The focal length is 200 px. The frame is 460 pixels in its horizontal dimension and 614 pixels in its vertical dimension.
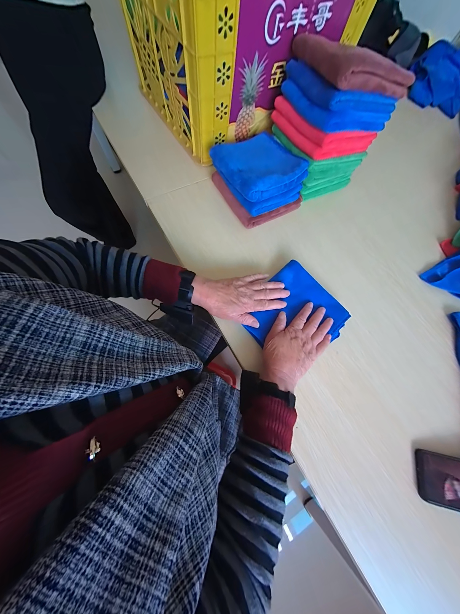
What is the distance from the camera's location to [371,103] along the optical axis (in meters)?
0.385

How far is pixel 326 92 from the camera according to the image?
364mm

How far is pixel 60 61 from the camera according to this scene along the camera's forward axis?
0.655 m

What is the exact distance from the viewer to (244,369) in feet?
1.217

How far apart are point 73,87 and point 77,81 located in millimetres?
36

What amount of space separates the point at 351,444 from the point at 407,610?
0.220 m

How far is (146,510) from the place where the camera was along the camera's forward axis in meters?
0.135

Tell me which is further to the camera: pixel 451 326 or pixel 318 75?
pixel 451 326

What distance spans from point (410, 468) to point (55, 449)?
51.6 centimetres

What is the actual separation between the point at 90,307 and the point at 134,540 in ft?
0.613

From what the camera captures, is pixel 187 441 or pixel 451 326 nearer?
pixel 187 441

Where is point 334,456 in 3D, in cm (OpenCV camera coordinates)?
(18.0, 25.8, 34.9)

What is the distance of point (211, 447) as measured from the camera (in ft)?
0.691

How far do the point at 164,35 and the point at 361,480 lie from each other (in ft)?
3.057

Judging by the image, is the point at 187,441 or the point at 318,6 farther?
the point at 318,6

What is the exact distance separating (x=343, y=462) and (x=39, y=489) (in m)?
0.416

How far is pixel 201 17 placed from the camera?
336mm

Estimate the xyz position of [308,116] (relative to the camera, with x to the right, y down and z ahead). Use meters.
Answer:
(0.160, -0.387, 0.412)

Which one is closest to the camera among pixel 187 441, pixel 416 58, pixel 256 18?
pixel 187 441

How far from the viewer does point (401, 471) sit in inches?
13.80

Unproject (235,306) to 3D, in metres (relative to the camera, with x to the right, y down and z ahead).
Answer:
(0.010, -0.001, 0.365)

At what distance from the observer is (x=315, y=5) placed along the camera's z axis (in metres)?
0.401

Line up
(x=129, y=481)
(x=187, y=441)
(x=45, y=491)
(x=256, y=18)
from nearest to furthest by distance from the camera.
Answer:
(x=45, y=491)
(x=129, y=481)
(x=187, y=441)
(x=256, y=18)
